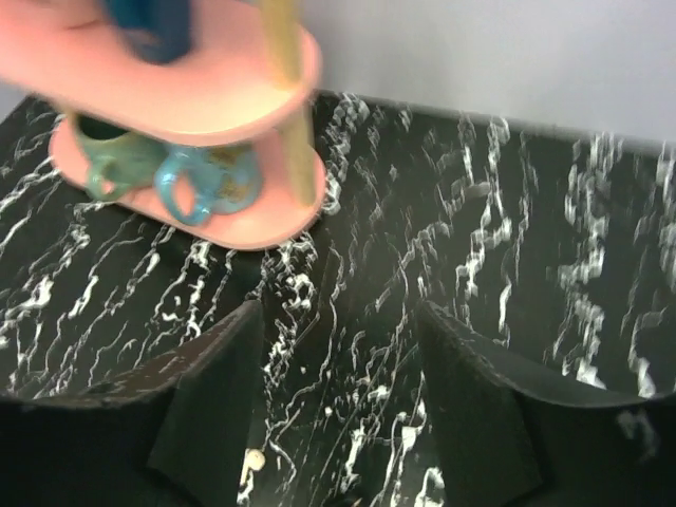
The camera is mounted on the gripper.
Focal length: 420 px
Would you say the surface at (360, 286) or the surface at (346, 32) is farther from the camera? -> the surface at (346, 32)
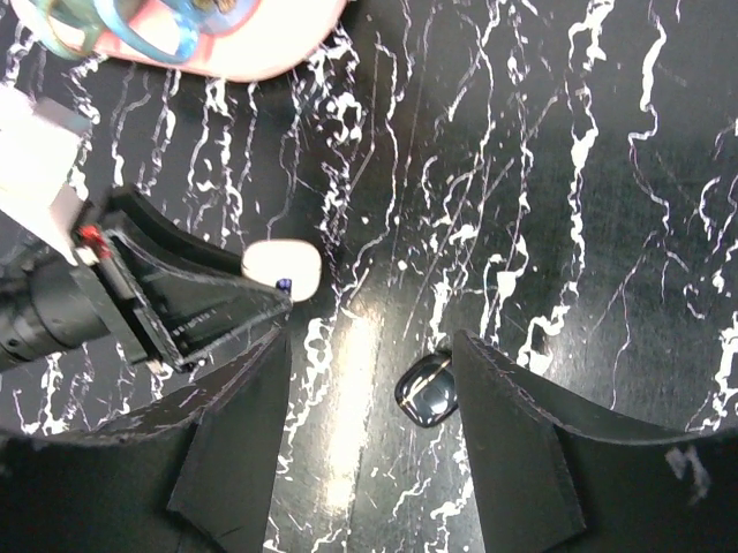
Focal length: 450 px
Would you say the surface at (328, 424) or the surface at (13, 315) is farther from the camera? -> the surface at (328, 424)
